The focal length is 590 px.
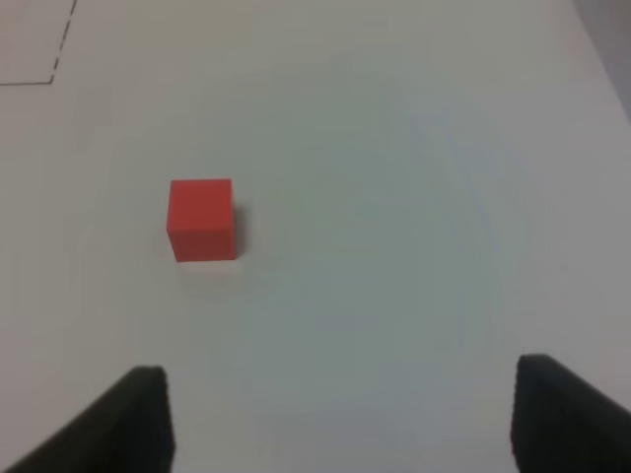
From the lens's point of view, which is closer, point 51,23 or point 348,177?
point 348,177

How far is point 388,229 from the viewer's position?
42.3 cm

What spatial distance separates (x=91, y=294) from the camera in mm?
391

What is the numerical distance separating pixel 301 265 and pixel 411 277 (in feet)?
0.246

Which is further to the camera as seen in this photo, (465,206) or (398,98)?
(398,98)

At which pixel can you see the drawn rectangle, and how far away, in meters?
(52,81), 0.517 meters

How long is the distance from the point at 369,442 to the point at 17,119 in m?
0.378

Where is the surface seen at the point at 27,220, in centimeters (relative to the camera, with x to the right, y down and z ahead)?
(-20.4, -1.4, 42.7)

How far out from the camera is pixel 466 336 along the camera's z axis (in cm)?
37.3

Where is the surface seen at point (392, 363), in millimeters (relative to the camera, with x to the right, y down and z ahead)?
(48, 75, 362)

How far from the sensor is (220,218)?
382mm

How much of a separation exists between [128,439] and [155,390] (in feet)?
0.043

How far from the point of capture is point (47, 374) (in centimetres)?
35.8

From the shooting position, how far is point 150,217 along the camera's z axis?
429 mm

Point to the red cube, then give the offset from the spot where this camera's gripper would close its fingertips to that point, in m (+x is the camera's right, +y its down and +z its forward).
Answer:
[202,220], offset (-0.076, -0.044, 0.261)

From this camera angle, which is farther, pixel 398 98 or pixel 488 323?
pixel 398 98

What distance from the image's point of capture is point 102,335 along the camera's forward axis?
1.225 feet

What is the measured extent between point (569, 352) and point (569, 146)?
182 mm

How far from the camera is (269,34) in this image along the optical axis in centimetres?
55.7
